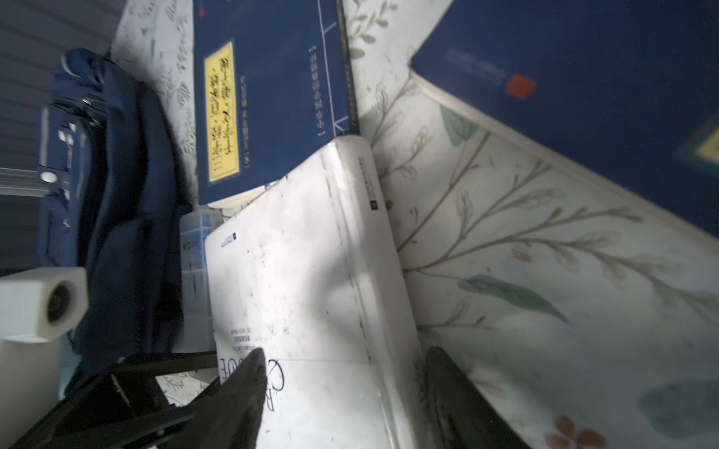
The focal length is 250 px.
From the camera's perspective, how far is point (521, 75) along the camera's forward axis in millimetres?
78

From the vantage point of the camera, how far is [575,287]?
8.2 cm

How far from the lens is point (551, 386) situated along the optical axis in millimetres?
85

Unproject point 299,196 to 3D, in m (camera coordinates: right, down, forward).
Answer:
(-0.022, -0.009, 0.117)

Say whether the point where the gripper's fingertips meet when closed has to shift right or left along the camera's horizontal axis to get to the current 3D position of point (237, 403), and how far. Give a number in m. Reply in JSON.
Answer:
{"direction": "left", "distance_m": 0.028}

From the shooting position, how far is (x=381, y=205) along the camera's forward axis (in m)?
0.10

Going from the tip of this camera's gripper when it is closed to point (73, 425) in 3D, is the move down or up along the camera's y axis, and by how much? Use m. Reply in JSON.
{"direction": "down", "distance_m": 0.053}

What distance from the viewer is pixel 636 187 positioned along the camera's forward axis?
6.2cm

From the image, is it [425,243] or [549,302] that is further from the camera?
[425,243]

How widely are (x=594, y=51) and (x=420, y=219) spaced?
7.1 cm

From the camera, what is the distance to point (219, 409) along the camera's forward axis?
0.213ft

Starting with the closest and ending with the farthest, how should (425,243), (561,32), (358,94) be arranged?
(561,32)
(425,243)
(358,94)

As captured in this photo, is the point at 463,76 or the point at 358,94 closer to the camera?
the point at 463,76

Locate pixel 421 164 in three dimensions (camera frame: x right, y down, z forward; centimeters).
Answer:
(3.3, -2.3, 11.3)

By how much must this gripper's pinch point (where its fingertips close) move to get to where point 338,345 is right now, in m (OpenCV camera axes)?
(-0.002, -0.002, 0.008)

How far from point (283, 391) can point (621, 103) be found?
6.44 inches

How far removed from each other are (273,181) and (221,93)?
3.45 inches

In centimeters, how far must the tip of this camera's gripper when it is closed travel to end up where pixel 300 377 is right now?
3.7

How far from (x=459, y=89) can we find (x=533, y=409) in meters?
0.11

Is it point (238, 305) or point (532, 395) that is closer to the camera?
point (532, 395)

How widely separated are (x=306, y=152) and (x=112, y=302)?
0.21 m

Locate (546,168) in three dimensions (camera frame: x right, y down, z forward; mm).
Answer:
(69, -16, 87)

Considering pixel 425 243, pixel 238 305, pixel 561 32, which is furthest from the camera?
pixel 238 305

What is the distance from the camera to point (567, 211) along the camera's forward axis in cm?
8.4

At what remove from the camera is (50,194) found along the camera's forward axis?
412 millimetres

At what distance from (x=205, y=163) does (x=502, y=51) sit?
19.5cm

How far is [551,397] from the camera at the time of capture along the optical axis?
0.280 feet
